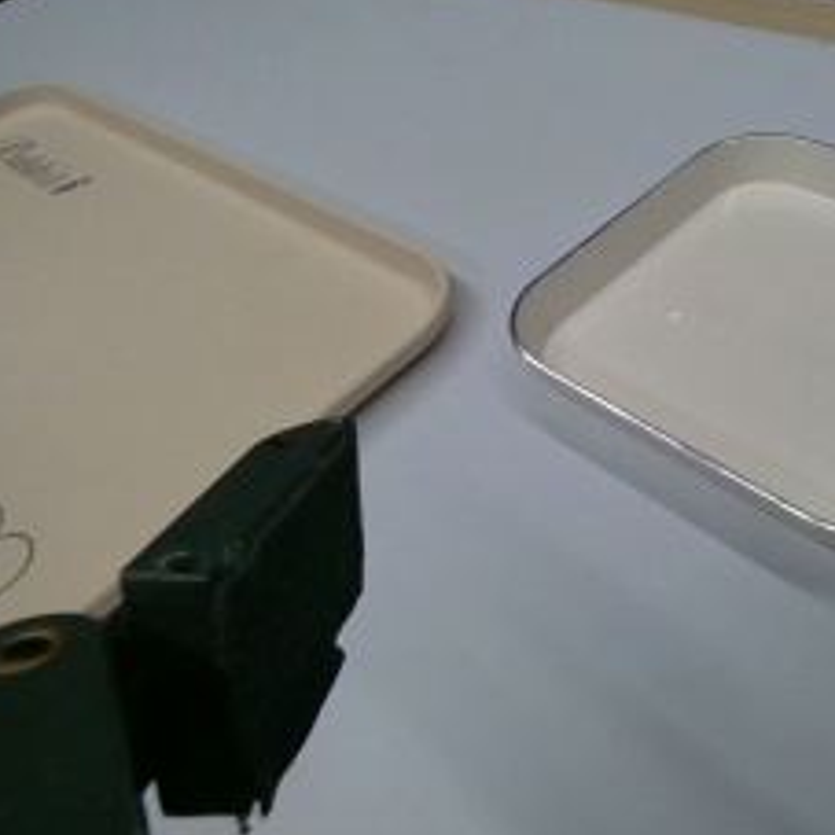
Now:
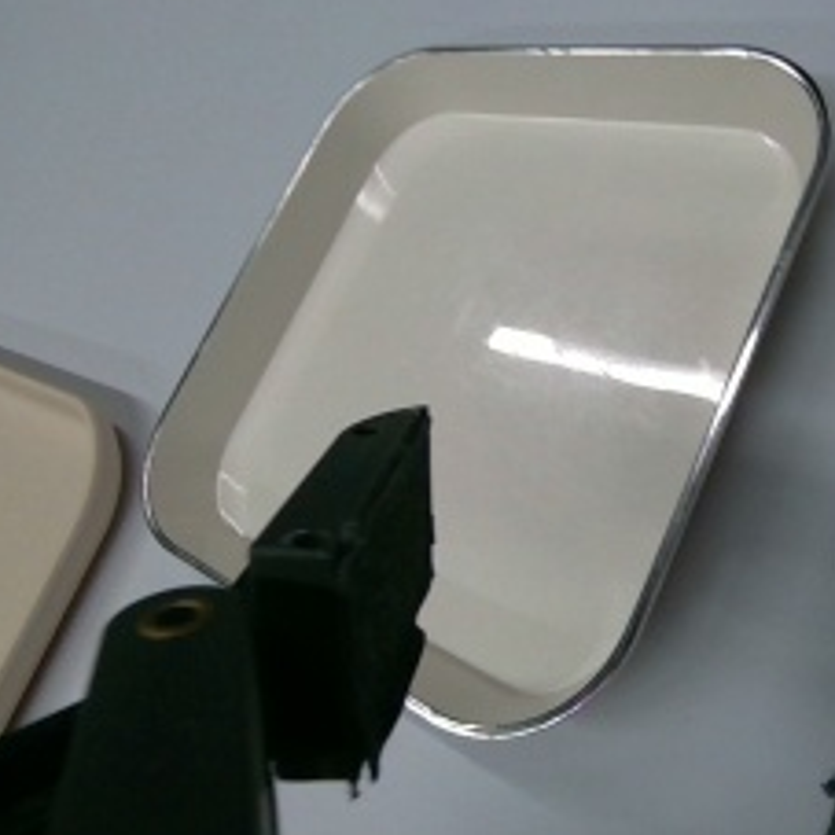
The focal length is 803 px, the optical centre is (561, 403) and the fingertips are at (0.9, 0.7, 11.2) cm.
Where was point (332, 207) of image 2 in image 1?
[678, 211]
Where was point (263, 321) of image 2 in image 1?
[608, 260]
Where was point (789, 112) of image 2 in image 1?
out of view
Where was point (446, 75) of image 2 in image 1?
[808, 159]
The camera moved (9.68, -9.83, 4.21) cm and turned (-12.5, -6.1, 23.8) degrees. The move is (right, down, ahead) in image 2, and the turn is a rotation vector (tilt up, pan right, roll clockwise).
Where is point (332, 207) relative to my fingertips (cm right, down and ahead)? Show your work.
In image 1: (678, 211)
Lens distortion: small
Without the rotation = (678, 211) rotated by (12.5, 6.1, -23.8) degrees = (643, -42)
Parallax in x = 643 − 332 = 311 px
Pixels from centre = 643 − 561 = 82 px
Depth = (focal length × move right − pixels from centre × move ahead) / parallax = (803 × 9.68 − 82 × 4.21) / 311 = (7773.04 − 345.22) / 311 = 7427.82 / 311 = 23.9 cm
Right of the camera = (x − centre x) × depth / focal length = (332 − 561) × 23.9 / 803 = -6.8 cm
Down from the camera = (y − centre y) × depth / focal length = (207 − 403) × 23.9 / 803 = -5.8 cm
Offset = (right, down, depth) − fingertips = (-6.8, -5.8, 23.9) − (0.9, 0.7, 11.2) = (-7.7, -6.5, 12.7) cm
If I closed now, would that point be between the fingertips? no
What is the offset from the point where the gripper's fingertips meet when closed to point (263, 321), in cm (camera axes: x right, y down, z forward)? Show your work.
In image 1: (608, 260)
Lens distortion: small
Without the rotation = (608, 260) rotated by (12.5, 6.1, -23.8) degrees = (594, 46)
Parallax in x = 594 − 263 = 331 px
Pixels from centre = 594 − 561 = 33 px
Depth = (focal length × move right − pixels from centre × move ahead) / parallax = (803 × 9.68 − 33 × 4.21) / 331 = (7773.04 − 138.93) / 331 = 7634.11 / 331 = 23.1 cm
Right of the camera = (x − centre x) × depth / focal length = (263 − 561) × 23.1 / 803 = -8.6 cm
Down from the camera = (y − centre y) × depth / focal length = (321 − 403) × 23.1 / 803 = -2.4 cm
Offset = (right, down, depth) − fingertips = (-8.6, -2.4, 23.1) − (0.9, 0.7, 11.2) = (-9.5, -3.1, 11.9) cm
If I closed now, would that point be between the fingertips? no
